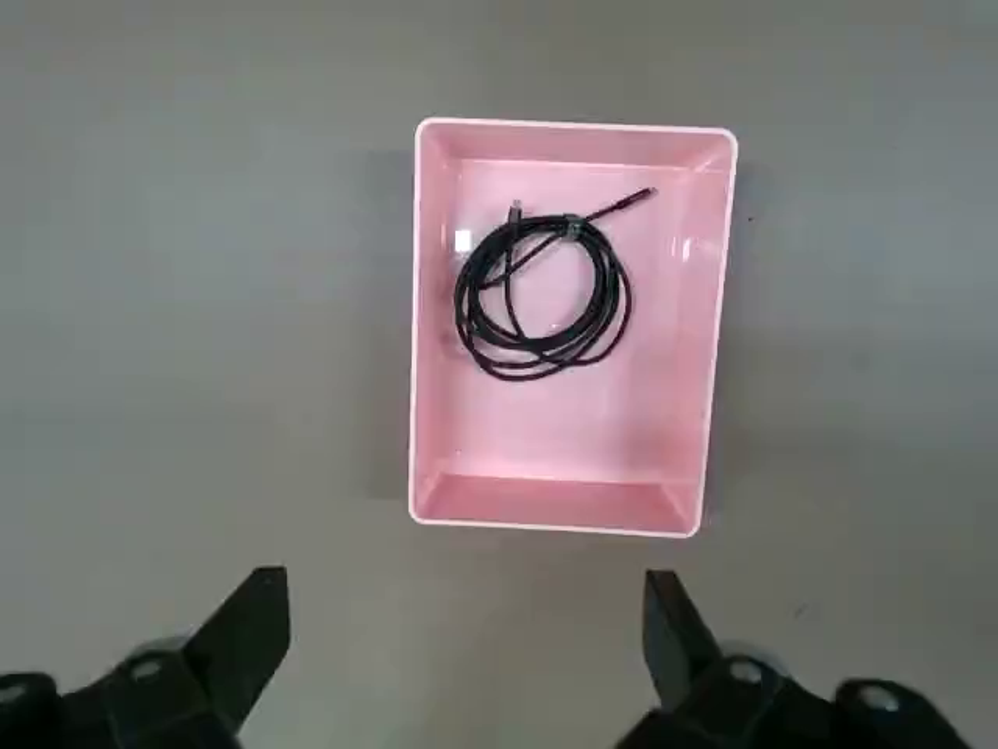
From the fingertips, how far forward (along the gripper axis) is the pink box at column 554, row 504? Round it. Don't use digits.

thirty-eight centimetres

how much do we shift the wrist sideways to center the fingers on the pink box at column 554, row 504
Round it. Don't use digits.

five centimetres right

